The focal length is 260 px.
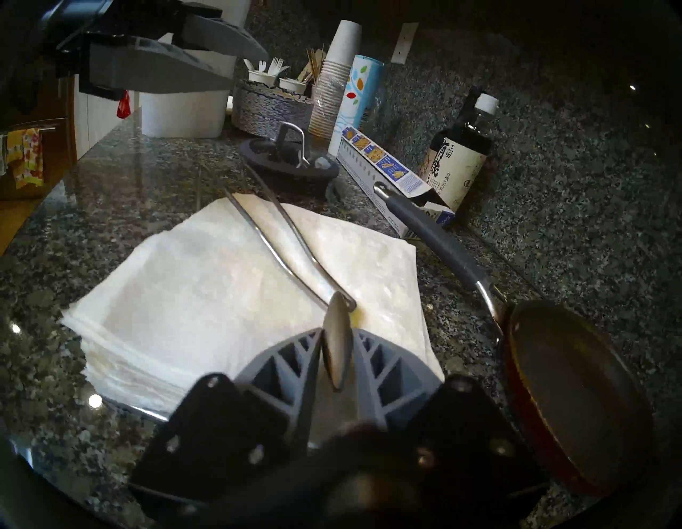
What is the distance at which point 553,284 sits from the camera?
1.079 feet

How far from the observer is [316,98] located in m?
0.657

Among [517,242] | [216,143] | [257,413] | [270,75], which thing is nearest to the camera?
[257,413]

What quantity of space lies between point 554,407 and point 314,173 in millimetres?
359

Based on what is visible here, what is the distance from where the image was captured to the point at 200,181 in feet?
1.034

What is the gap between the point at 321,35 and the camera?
2.809 feet

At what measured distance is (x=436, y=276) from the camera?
299 millimetres

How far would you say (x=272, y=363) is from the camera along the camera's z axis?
0.293 ft

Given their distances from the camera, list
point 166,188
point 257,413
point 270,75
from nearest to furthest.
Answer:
point 257,413 < point 166,188 < point 270,75

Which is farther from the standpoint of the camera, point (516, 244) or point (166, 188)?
point (516, 244)

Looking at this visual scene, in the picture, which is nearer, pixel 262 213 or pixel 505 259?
pixel 262 213

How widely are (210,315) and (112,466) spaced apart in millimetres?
88

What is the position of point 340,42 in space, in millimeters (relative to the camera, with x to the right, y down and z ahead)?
(9, -545, 572)

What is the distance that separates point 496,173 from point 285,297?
17.04 inches

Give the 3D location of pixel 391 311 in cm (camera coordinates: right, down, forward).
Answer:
(3.3, 2.9, 15.5)

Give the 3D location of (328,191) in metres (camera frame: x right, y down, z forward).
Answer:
(-0.013, -0.111, 0.404)

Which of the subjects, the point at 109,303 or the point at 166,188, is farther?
the point at 166,188

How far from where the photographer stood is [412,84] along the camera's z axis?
0.580 metres

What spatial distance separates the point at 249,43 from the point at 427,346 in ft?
0.840

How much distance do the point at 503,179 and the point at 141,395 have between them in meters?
0.506

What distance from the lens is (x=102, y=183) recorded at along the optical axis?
25.1cm

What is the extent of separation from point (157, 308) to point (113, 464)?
7.9cm

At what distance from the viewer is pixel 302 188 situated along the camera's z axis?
1.177 feet
